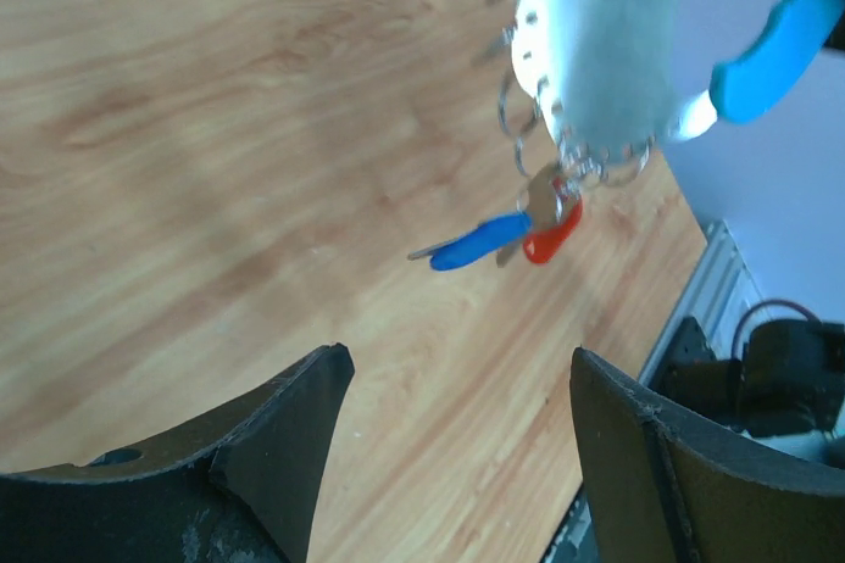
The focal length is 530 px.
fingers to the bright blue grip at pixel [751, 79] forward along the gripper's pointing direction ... 0.088 meters
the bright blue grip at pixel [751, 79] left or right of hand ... right
